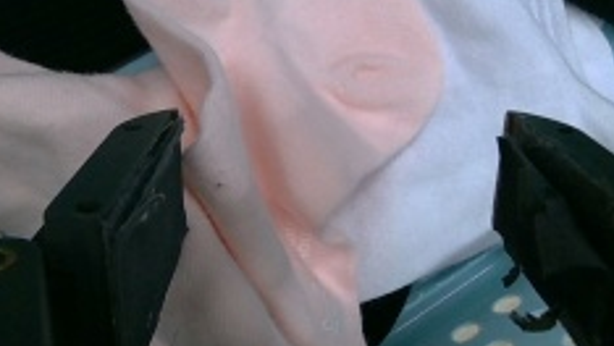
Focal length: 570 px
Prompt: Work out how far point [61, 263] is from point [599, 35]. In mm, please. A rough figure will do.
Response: 180 millimeters

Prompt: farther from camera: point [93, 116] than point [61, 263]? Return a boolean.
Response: true

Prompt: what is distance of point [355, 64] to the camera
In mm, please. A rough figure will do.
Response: 156 millimeters

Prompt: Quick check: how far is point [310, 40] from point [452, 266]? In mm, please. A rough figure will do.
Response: 89 millimeters

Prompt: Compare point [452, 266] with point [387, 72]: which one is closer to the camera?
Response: point [387, 72]

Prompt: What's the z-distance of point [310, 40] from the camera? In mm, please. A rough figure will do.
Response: 152 millimeters

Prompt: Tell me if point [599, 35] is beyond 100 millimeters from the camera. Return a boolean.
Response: true

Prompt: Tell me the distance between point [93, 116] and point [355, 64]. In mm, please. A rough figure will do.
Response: 81 millimeters

